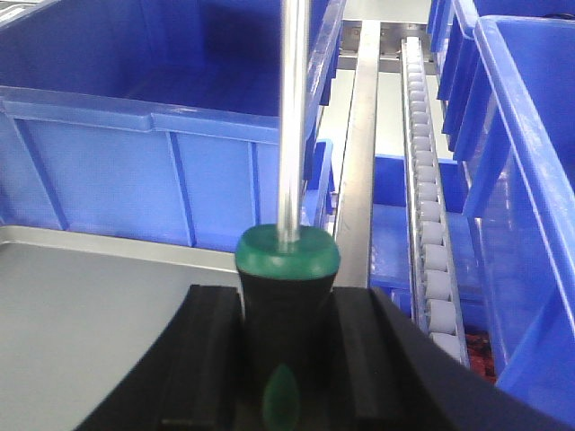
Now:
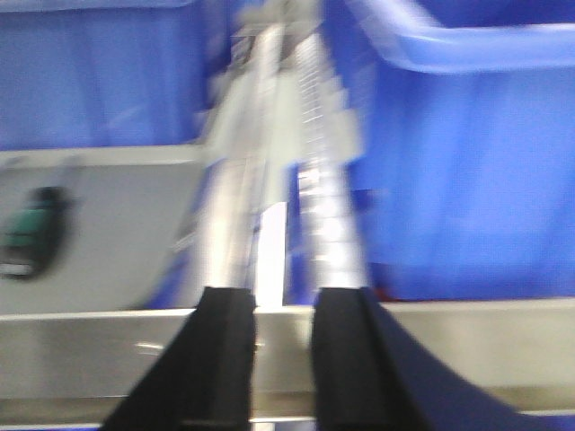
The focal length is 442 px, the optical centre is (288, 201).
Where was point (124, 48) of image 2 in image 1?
[221, 178]
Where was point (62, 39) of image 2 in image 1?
[156, 162]
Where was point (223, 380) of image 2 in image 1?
on the gripper
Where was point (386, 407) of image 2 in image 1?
on the gripper
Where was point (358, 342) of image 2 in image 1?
on the gripper
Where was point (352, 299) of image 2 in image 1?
on the gripper
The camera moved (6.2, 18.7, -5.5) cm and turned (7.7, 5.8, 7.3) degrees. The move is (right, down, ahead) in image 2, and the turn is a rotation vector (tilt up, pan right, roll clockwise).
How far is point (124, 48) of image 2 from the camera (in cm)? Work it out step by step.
In image 1: (221, 178)
Lens distortion: small
Corrected for the turn = (221, 178) rotated by (-7.7, -5.8, -7.3) degrees = (175, 249)
Shift in y = 249 - 48 = 201 px
Pixels from centre = 249 - 201 = 48 px
Depth = (focal length × move down - pixels from centre × move ahead) / shift = (442 × 18.7 - 48 × (-5.5)) / 201 = (8265.4 - (-264)) / 201 = 8529.4 / 201 = 42.4 cm
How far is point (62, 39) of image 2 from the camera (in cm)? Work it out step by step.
In image 1: (156, 162)
Lens distortion: small
Corrected for the turn = (156, 162) rotated by (-7.7, -5.8, -7.3) degrees = (105, 242)
Shift in y = 242 - 39 = 203 px
Pixels from centre = 242 - 201 = 41 px
Depth = (focal length × move down - pixels from centre × move ahead) / shift = (442 × 18.7 - 41 × (-5.5)) / 203 = (8265.4 - (-225.5)) / 203 = 8490.9 / 203 = 41.8 cm
